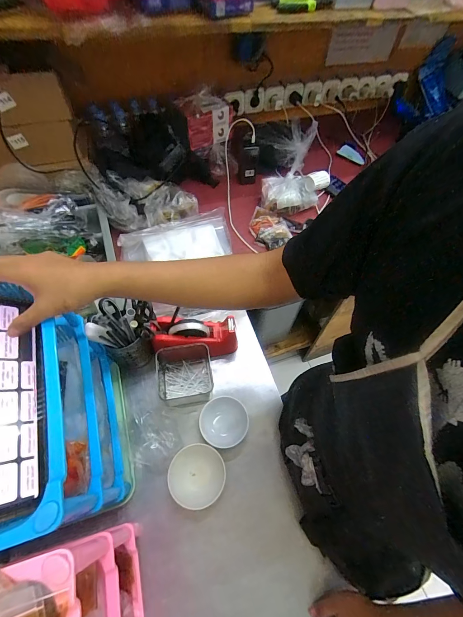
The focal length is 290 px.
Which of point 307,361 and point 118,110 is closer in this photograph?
point 118,110

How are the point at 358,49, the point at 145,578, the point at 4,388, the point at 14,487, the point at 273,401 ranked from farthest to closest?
the point at 358,49
the point at 273,401
the point at 145,578
the point at 4,388
the point at 14,487

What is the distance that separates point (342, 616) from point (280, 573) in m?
0.11

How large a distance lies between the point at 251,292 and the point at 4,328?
321 millimetres

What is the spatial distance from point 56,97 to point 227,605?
1.15 m

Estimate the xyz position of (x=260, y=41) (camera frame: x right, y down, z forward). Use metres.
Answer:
(0.095, -0.864, 0.954)

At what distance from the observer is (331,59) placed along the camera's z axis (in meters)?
1.15

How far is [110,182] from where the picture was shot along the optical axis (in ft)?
2.77

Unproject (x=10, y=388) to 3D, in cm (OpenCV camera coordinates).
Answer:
(-25.8, 9.4, 33.6)

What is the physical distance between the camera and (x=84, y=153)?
88.3 centimetres

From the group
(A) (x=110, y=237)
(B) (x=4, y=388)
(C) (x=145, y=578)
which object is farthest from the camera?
(A) (x=110, y=237)

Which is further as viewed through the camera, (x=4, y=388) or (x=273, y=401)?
(x=273, y=401)

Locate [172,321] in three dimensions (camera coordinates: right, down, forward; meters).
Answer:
(-0.132, 0.030, 0.641)

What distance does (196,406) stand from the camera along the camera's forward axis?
650 mm

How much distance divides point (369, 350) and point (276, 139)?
0.91 metres

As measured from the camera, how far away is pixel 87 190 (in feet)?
2.65

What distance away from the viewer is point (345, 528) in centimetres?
42.0

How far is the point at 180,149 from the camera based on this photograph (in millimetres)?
874

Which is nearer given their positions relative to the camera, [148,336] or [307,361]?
[148,336]

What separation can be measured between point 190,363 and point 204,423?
15.8 centimetres

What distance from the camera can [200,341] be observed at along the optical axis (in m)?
0.66

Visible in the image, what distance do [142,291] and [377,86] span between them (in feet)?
4.56

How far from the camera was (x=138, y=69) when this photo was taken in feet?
3.36
